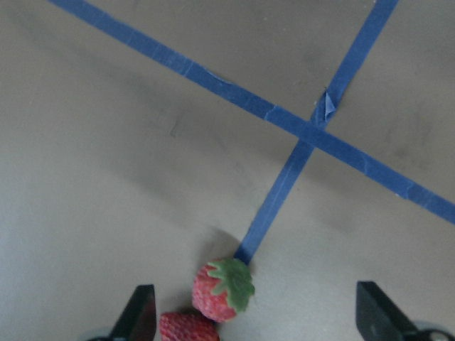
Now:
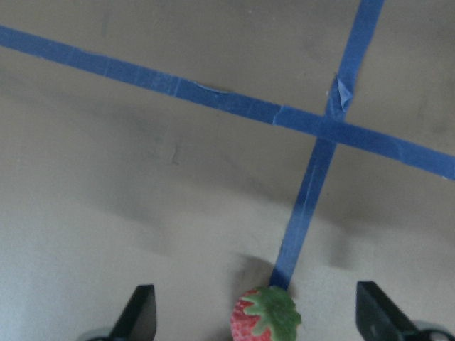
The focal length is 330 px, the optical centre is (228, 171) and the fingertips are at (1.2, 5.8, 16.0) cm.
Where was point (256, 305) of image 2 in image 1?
[219, 270]
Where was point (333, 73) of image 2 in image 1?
[324, 87]
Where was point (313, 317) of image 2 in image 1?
[264, 293]
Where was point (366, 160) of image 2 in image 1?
[336, 166]
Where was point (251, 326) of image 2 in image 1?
[211, 286]
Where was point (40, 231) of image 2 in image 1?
[36, 172]
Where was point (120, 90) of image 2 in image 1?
[138, 60]
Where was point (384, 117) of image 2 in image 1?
[358, 133]
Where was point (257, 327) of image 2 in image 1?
[217, 288]
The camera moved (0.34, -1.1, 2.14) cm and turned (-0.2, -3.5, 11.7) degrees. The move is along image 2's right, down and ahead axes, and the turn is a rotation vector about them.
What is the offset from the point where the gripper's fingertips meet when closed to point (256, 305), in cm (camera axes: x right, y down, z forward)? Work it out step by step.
Same point in image 1: (219, 270)
Lens distortion: small
Without the rotation = (219, 270) rotated by (0.2, 3.5, -11.7) degrees = (259, 267)
Parallax in y = 267 - 305 = -38 px
Pixels from centre = 267 - 171 = 96 px
Depth = (focal length · move down - pixels from centre · move ahead) / parallax = (330 · (-1.1) - 96 · 2.14) / (-38) = (-363 - 205.44) / (-38) = -568.44 / (-38) = 15.0 cm
Right of the camera = (x - centre x) · depth / focal length = (256 - 228) · 15.0 / 330 = 1.3 cm
Down from the camera = (y - centre y) · depth / focal length = (305 - 171) · 15.0 / 330 = 6.1 cm
Offset = (right, down, depth) - fingertips = (1.3, 6.1, 15.0) - (1.2, 5.8, 16.0) = (0.1, 0.3, -1.0) cm
Between the fingers? yes
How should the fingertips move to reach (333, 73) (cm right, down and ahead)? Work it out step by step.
Same point in image 1: (324, 87)
Lens distortion: small
Without the rotation = (324, 87) rotated by (0.2, 3.5, -11.7) degrees = (327, 64)
Parallax in y = 64 - 73 = -9 px, too small to triangulate
Estimated depth ≈ 15.4 cm
Right of the camera = (x - centre x) · depth / focal length = (333 - 228) · 15.4 / 330 = 4.9 cm
Down from the camera = (y - centre y) · depth / focal length = (73 - 171) · 15.4 / 330 = -4.6 cm
Offset = (right, down, depth) - fingertips = (4.9, -4.6, 15.4) - (1.2, 5.8, 16.0) = (3.7, -10.4, -0.6) cm
Between the fingers? no
